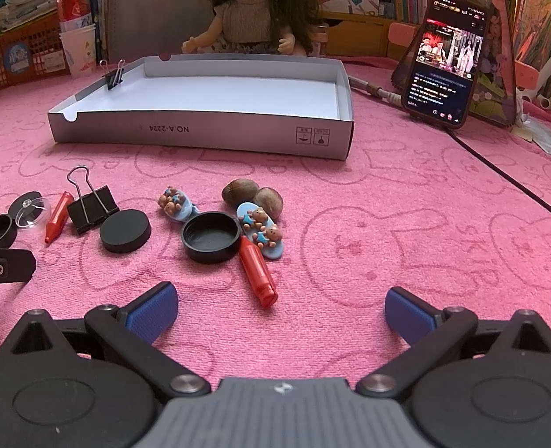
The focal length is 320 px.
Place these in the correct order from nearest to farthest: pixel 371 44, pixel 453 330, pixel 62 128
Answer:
pixel 453 330, pixel 62 128, pixel 371 44

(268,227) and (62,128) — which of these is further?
(62,128)

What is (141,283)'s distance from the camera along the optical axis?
0.546ft

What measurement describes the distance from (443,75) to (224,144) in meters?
0.261

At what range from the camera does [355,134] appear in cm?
30.3

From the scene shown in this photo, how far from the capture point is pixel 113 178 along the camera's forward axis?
238 millimetres

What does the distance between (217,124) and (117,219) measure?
4.46 inches

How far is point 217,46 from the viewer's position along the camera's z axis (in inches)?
19.57

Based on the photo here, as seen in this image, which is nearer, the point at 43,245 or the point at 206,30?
the point at 43,245

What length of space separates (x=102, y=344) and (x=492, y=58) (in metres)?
0.472

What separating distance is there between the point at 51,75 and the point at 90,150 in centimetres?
50.2

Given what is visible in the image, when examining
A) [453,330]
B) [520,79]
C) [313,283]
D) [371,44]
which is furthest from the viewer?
[371,44]

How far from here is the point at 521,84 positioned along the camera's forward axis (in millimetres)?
324

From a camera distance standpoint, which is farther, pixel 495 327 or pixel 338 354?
pixel 338 354

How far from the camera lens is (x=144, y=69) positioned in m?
0.441

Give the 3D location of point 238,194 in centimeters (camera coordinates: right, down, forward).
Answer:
(-2.4, -1.9, 20.9)

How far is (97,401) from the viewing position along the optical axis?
0.156 ft

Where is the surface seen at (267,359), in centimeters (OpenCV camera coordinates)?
(-0.4, 6.0, 13.8)

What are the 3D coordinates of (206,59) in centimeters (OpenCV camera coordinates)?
(-10.3, -23.9, 43.2)

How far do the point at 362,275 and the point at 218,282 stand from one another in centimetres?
7.7

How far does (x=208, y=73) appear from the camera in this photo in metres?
0.439

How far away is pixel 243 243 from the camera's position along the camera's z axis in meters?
0.178

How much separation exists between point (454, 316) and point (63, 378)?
9.9 centimetres
